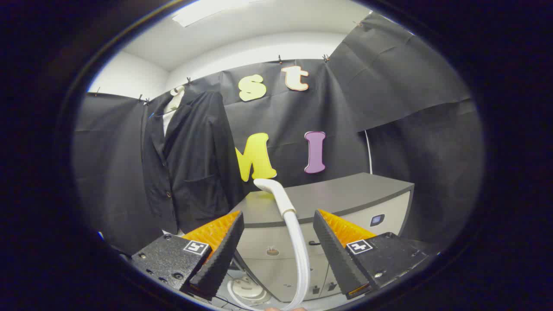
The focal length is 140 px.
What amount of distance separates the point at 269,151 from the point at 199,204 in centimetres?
61.7

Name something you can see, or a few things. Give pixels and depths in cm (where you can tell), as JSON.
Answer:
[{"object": "black suit jacket", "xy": [190, 160], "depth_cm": 38.8}, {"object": "grey cabinet", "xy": [345, 194]}, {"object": "white steamer wand", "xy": [283, 201], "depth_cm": 31.6}, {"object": "white mannequin bust", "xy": [175, 101], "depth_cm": 43.2}]

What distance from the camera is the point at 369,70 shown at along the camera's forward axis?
1.651 ft

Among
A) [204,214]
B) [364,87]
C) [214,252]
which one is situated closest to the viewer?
[214,252]

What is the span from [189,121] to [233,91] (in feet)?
2.243

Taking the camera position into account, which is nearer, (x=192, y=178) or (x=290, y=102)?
(x=192, y=178)

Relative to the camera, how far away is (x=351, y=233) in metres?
0.086

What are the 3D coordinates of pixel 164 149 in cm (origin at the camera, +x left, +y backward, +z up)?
(42.2, -37.4, 3.3)

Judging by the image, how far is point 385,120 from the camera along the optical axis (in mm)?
569

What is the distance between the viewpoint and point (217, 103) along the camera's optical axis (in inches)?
18.26

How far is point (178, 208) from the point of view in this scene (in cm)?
34.8

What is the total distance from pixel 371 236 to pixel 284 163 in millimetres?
845

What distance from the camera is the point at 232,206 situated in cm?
42.7

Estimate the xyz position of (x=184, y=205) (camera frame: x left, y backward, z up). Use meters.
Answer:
(0.322, -0.354, -0.188)

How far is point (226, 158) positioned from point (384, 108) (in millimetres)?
808

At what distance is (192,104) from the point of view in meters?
0.435

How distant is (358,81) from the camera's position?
2.168ft

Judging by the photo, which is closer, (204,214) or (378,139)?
(204,214)
